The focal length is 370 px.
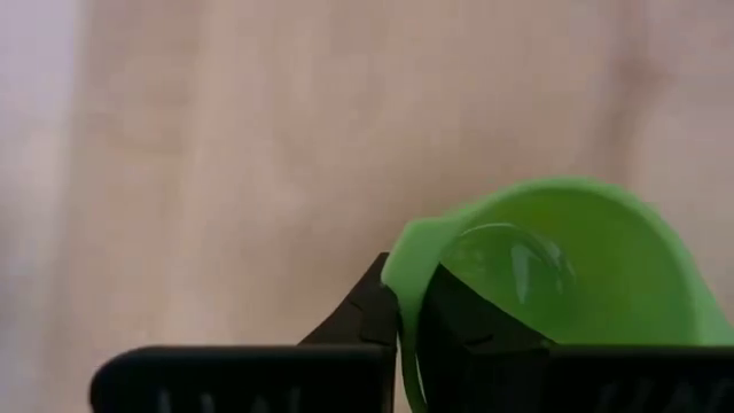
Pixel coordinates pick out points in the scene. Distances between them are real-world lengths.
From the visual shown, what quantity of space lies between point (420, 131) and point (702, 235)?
9.1 cm

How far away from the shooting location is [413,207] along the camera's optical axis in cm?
12.0

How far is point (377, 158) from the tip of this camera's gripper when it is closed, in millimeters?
38

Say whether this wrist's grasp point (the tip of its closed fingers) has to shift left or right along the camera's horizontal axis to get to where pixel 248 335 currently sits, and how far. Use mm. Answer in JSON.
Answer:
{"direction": "left", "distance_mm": 52}

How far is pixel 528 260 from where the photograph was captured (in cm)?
11.7

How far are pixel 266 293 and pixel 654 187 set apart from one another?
128 mm

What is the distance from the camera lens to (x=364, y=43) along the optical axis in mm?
119

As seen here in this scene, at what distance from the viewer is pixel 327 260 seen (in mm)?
124

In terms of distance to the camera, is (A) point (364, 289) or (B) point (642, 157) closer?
(A) point (364, 289)

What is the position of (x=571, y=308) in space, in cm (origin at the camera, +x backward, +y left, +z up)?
(-11.6, -6.3, -3.1)

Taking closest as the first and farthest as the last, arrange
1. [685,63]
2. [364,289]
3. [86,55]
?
1. [364,289]
2. [685,63]
3. [86,55]

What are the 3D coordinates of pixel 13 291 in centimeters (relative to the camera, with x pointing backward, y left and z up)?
(-13.8, 13.4, -3.1)

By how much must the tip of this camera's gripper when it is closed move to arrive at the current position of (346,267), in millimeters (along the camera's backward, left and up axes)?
(-14, 18, 0)

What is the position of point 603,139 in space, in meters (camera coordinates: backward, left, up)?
(-0.113, -0.072, 0.022)

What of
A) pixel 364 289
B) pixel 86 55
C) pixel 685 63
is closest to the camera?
pixel 364 289

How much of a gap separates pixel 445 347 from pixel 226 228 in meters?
0.09

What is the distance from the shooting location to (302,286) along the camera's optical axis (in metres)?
0.12

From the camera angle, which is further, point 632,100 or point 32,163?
point 32,163

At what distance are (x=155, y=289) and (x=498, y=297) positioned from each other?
0.388 ft

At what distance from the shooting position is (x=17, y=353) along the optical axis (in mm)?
139

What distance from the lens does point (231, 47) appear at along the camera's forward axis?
0.407 feet

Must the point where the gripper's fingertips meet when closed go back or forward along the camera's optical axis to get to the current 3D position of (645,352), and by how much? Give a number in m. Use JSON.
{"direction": "back", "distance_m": 0.075}

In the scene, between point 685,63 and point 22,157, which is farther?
point 22,157

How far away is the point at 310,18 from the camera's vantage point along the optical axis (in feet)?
0.40

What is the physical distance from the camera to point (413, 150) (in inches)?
4.70

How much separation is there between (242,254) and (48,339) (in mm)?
84

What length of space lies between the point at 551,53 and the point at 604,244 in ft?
0.20
